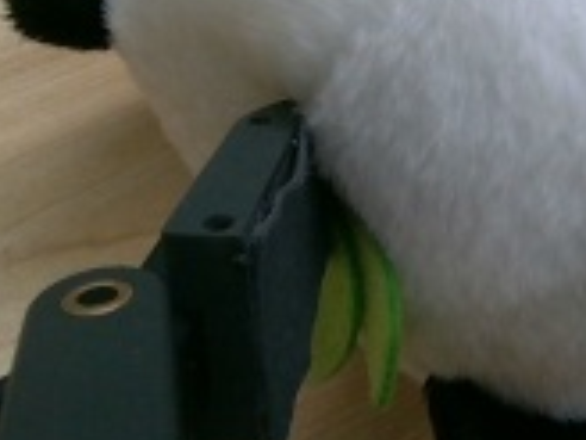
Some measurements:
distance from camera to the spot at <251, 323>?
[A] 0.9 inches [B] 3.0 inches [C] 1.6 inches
[B]
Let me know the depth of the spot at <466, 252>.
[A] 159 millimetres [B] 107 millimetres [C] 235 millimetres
[B]
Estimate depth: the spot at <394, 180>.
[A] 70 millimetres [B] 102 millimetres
[B]
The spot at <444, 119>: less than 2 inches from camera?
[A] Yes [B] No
[B]
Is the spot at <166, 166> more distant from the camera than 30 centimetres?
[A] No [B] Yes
[A]
